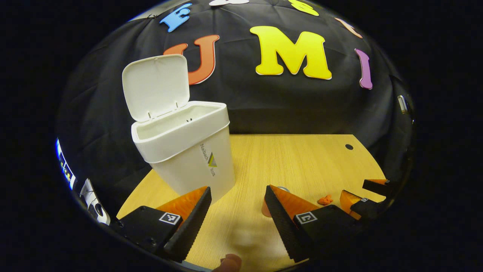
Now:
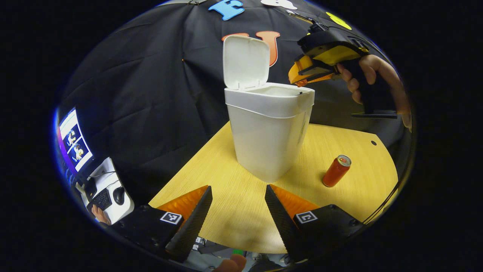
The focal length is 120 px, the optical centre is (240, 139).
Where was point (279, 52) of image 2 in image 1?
[217, 58]
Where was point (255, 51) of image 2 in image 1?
[166, 71]
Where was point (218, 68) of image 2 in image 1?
hidden
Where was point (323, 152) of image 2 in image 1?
[274, 171]
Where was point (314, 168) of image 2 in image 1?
[257, 193]
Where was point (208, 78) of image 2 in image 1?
hidden
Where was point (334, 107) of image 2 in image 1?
[291, 112]
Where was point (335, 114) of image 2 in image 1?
[293, 121]
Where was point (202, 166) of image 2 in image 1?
[147, 190]
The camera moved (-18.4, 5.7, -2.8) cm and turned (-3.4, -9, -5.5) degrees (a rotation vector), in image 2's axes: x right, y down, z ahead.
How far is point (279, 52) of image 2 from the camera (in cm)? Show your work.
In image 1: (217, 58)
Lens distortion: too large to triangulate
Estimated depth ≈ 40.8 cm
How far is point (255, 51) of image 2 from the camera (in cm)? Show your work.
In image 1: (166, 71)
Lens distortion: too large to triangulate
Estimated depth ≈ 25.9 cm
